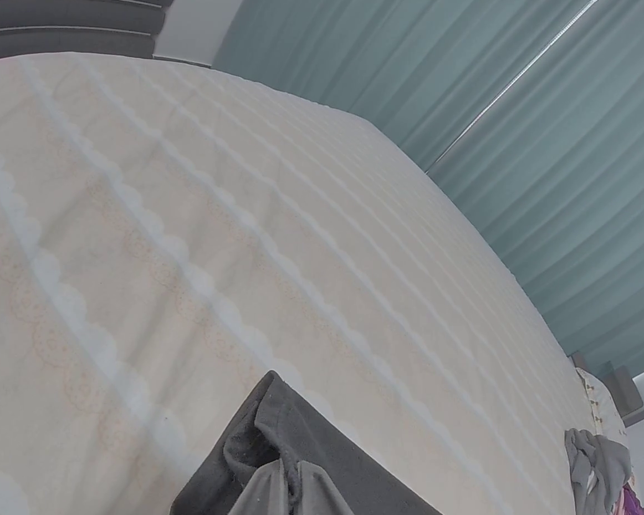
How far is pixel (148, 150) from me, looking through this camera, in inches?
9.3 in.

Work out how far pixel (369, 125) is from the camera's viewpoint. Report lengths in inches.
47.1 in.

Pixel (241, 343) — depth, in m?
0.164 m.

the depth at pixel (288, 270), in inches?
9.3 in.

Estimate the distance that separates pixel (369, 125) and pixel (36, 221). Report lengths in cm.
124.8 cm.

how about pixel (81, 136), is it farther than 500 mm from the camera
No.

